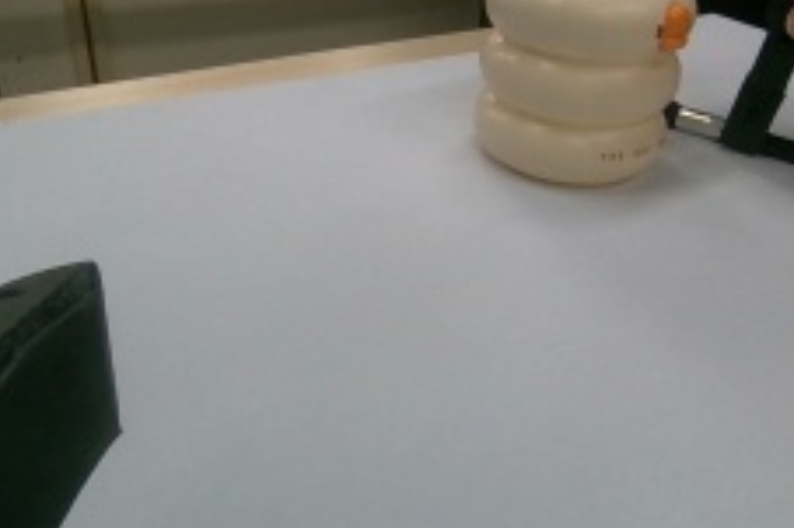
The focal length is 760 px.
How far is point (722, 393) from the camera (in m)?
0.262
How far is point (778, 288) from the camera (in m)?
0.320
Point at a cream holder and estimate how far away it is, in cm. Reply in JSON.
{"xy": [582, 71], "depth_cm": 35.5}
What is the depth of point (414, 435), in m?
0.238
